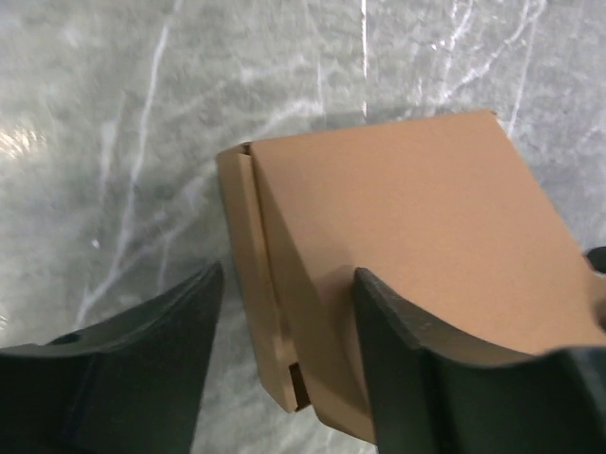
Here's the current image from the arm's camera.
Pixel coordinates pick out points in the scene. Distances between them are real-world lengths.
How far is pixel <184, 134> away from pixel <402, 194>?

10.7 cm

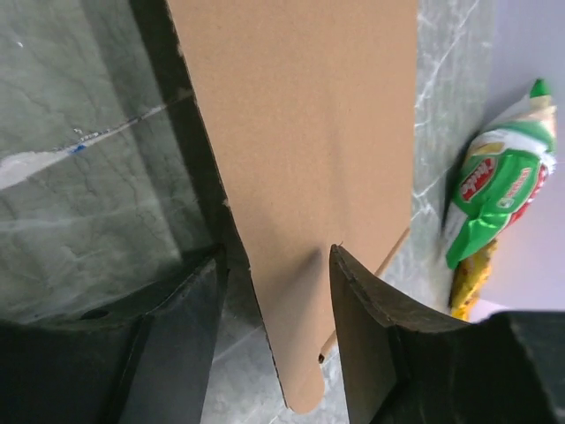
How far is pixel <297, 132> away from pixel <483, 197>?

34.9 cm

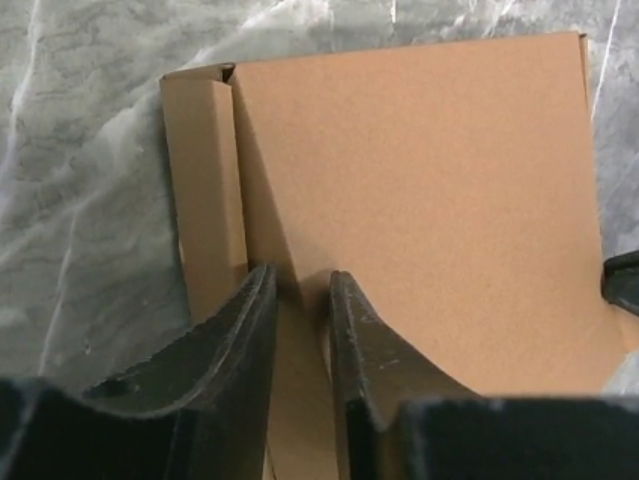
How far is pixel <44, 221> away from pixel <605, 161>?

32.0 cm

